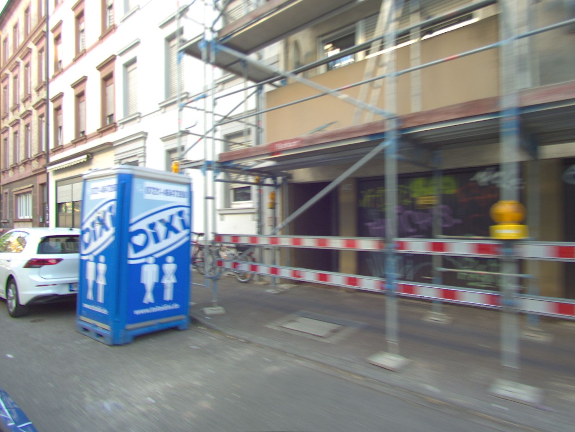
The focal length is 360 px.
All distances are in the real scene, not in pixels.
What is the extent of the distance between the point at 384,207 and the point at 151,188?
3888 mm

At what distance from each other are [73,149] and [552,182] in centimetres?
1706

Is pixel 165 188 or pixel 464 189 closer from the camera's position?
pixel 165 188

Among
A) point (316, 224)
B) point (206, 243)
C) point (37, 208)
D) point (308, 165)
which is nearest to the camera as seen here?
point (206, 243)

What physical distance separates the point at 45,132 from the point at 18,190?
5561 millimetres

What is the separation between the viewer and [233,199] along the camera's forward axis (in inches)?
357

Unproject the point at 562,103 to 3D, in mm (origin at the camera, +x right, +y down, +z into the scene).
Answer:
(2338, -931, 3099)

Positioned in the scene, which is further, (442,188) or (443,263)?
(442,188)

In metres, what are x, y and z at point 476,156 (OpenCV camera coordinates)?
(2.78, -0.85, 5.33)

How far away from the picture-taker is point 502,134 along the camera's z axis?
4301 mm

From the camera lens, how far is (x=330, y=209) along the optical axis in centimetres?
863

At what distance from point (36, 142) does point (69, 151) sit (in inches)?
203

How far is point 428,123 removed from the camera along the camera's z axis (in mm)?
3750

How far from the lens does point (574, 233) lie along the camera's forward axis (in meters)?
4.69

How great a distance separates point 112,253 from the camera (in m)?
4.44

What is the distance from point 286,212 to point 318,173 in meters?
1.07

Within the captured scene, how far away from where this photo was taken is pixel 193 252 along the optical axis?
530cm

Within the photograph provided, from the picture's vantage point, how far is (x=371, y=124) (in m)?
4.06

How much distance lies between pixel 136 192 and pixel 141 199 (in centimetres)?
11

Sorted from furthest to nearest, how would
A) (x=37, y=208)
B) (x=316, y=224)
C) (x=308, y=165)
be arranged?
(x=37, y=208) > (x=316, y=224) > (x=308, y=165)

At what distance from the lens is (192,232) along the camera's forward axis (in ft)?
17.3

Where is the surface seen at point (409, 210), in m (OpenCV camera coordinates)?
(2.06, -0.09, 6.10)
